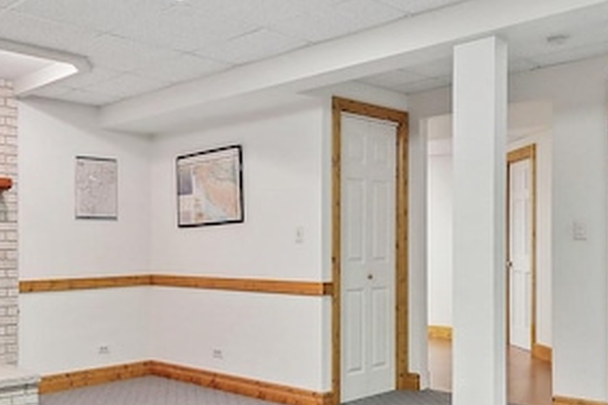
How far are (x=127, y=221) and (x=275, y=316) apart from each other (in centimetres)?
162

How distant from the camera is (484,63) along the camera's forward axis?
3.75 metres

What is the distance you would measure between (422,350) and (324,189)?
66.2 inches

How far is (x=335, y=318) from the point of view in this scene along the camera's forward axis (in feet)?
16.9

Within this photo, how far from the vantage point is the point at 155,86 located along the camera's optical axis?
17.2 feet

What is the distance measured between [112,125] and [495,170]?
3.26m

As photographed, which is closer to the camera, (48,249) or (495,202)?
(495,202)

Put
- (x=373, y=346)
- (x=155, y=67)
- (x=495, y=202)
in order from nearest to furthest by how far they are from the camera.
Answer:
(x=495, y=202) < (x=155, y=67) < (x=373, y=346)

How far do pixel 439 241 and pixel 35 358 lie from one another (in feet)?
18.5

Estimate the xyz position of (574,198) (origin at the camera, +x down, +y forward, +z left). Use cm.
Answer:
(-1, 504, -169)

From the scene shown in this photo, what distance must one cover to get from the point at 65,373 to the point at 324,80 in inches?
118

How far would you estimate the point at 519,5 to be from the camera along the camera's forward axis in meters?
3.59

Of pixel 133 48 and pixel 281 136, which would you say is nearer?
pixel 133 48

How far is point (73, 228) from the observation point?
18.3ft

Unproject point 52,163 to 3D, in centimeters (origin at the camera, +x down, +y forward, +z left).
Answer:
(-31, 546, 196)

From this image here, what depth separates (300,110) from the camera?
5.27m

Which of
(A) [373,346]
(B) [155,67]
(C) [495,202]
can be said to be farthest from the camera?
(A) [373,346]

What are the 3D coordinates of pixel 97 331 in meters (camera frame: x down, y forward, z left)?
(1.05, 5.70, 1.69)

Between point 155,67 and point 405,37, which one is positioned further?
point 155,67

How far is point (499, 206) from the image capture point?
147 inches

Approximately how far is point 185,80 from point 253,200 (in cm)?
104

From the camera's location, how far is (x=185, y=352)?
5902mm

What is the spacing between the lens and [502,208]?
146 inches
